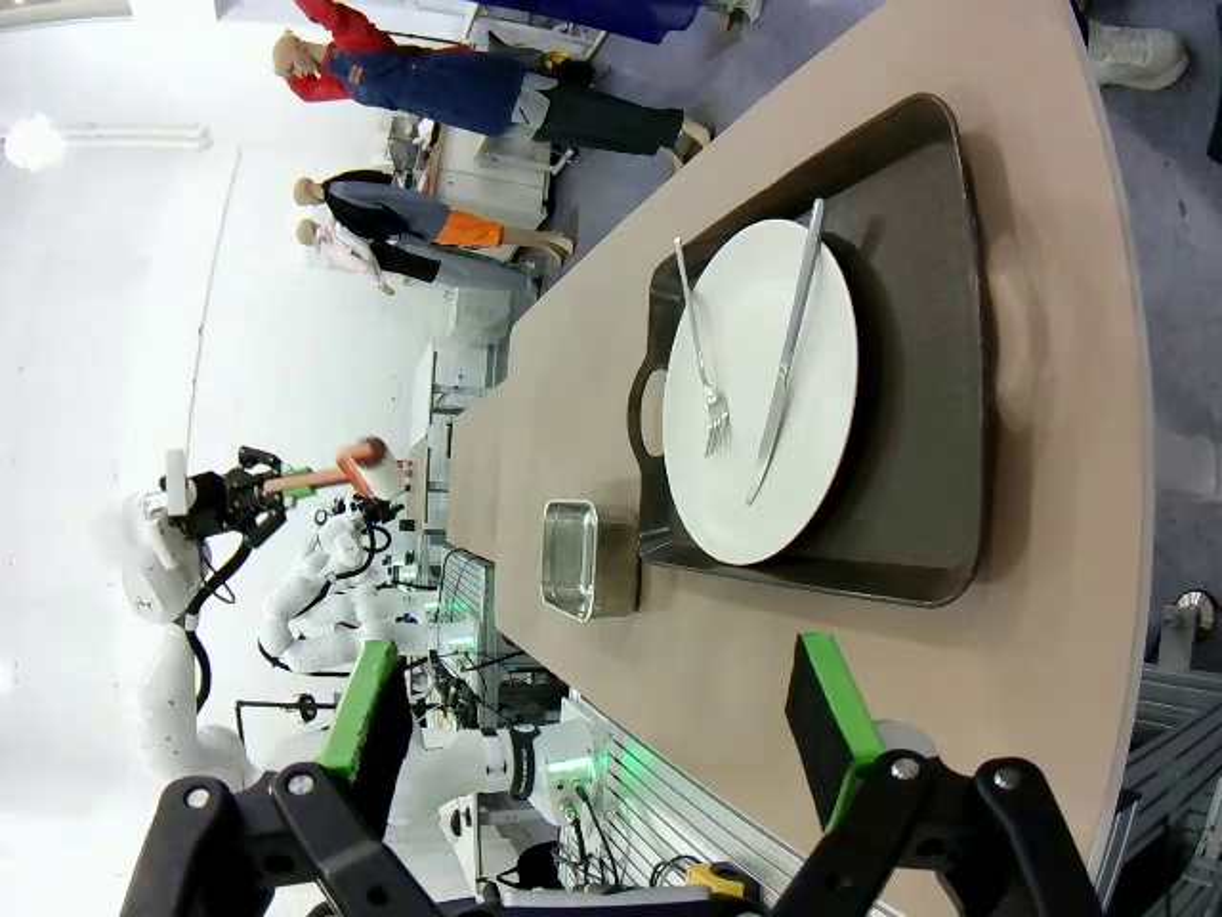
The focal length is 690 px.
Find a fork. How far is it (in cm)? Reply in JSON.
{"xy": [718, 411], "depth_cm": 55.7}
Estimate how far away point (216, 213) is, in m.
4.83
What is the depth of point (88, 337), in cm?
437.2
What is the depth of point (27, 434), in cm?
410.7
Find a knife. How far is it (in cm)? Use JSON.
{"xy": [787, 354], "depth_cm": 46.0}
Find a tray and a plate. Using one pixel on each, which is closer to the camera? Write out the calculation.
Tray: pixel (898, 530), depth ≈ 38.3 cm
Plate: pixel (745, 291), depth ≈ 52.9 cm
Depths: 38.3 < 52.9
Closer: tray
